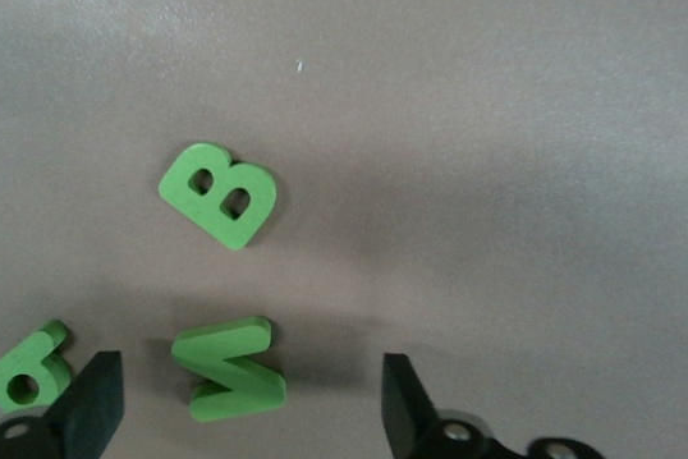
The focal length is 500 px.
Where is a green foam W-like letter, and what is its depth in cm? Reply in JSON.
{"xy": [243, 388], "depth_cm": 15.8}
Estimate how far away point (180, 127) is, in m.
0.150
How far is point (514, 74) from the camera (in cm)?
14.2
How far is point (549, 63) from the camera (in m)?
0.141
